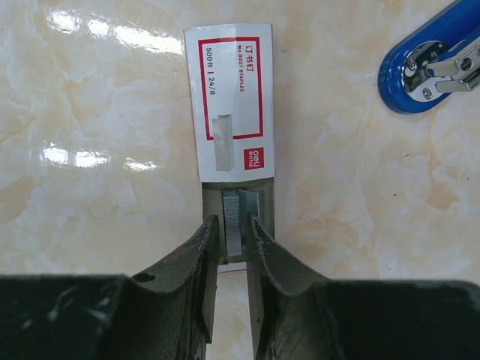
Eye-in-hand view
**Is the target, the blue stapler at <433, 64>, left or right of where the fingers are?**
right

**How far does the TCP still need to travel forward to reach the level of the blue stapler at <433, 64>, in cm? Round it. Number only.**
4

